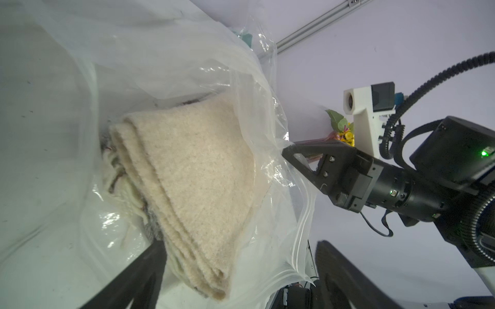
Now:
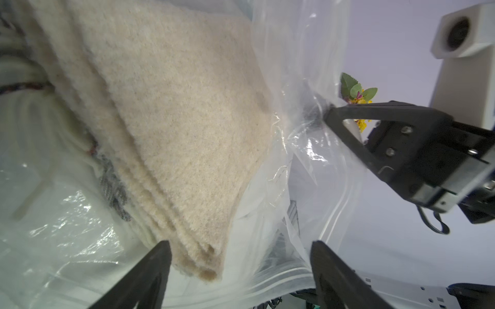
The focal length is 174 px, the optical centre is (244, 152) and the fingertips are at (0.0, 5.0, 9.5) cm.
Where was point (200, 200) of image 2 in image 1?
[212, 235]
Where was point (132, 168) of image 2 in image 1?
[168, 217]
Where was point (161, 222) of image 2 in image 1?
[185, 253]
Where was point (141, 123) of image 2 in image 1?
[174, 188]
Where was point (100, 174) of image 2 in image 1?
[147, 222]
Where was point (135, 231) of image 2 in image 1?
[167, 263]
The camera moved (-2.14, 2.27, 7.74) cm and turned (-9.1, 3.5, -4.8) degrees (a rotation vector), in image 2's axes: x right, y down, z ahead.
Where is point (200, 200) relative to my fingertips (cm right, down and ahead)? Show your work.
In image 1: (212, 235)
Lens distortion: small
Without the rotation = (212, 235) rotated by (9.1, -3.5, 4.8) degrees = (198, 201)
Parallax in x = 198 - 200 = -2 px, too small to triangulate
Depth ≈ 17.5 cm
Right of the camera ≈ -4.5 cm
Down from the camera ≈ 4.5 cm
Offset = (right, down, depth) - fingertips = (-4.5, 4.5, 17.5) - (0.0, 5.0, 9.5) = (-4.5, -0.5, 8.0) cm
If I closed now, would that point be between the fingertips? no
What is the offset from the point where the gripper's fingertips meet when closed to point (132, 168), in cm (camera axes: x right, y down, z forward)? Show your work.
In image 1: (168, 217)
Lens distortion: small
Without the rotation = (168, 217) rotated by (9.1, -3.5, 4.8) degrees = (155, 182)
Parallax in x = 155 - 132 = 23 px
Pixels from centre = 155 - 244 = -89 px
Depth = (focal length * move right - pixels from centre * move ahead) / parallax = (174 * (-2.14) - (-89) * 7.74) / 23 = (-372.36 - (-688.86)) / 23 = 316.5 / 23 = 13.8 cm
Right of the camera = (x - centre x) * depth / focal length = (132 - 244) * 13.8 / 174 = -8.9 cm
Down from the camera = (y - centre y) * depth / focal length = (168 - 152) * 13.8 / 174 = 1.3 cm
Offset = (right, down, depth) - fingertips = (-8.9, 1.3, 13.8) - (0.0, 5.0, 9.5) = (-8.9, -3.7, 4.3) cm
If I closed now, would that point be between the fingertips? no
